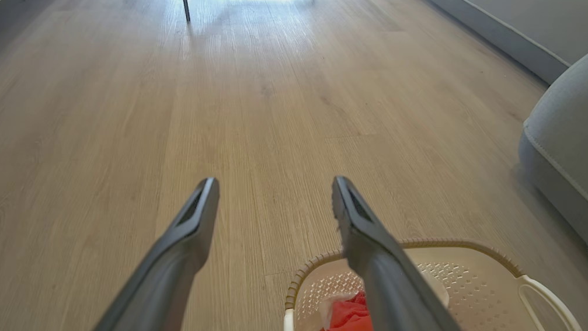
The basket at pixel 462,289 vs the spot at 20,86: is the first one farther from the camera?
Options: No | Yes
No
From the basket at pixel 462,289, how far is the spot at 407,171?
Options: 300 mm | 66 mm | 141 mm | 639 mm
300 mm
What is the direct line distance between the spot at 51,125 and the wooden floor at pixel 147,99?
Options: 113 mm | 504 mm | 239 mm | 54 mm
239 mm
